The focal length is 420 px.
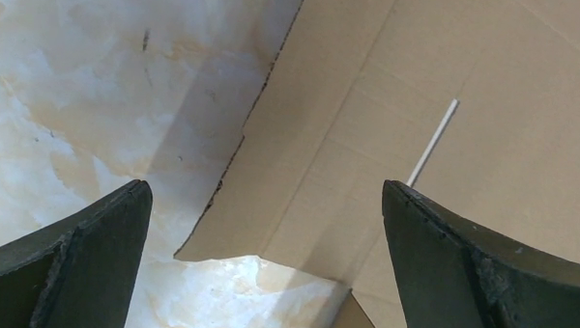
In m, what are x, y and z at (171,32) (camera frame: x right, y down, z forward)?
(-0.050, -0.056, 0.171)

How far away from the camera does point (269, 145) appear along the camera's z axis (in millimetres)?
202

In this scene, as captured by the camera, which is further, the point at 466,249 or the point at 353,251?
the point at 353,251

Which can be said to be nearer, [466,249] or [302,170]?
[466,249]

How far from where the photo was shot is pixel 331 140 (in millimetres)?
212

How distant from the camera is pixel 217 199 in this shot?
0.664 feet

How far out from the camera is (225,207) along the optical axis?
205 mm

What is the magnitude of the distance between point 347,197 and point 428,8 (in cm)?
10.4

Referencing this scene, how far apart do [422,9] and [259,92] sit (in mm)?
91

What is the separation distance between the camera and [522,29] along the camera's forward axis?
0.227 metres

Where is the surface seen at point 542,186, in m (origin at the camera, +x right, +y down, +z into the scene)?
(0.157, 0.014, 0.269)

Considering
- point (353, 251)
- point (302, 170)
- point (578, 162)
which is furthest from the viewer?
point (578, 162)

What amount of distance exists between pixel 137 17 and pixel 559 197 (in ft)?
0.893

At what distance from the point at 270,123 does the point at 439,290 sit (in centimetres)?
11.5

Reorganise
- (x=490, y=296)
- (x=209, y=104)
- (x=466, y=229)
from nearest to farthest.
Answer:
(x=490, y=296) < (x=466, y=229) < (x=209, y=104)

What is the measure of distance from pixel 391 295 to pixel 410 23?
0.157 metres

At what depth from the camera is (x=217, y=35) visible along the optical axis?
17.8cm

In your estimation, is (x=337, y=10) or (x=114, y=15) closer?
(x=114, y=15)

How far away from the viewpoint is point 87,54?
0.163m

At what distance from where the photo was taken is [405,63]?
8.31 inches

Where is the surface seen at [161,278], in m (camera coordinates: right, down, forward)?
(-0.064, 0.057, 0.207)

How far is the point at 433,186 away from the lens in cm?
24.2

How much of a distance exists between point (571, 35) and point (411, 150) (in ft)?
0.377
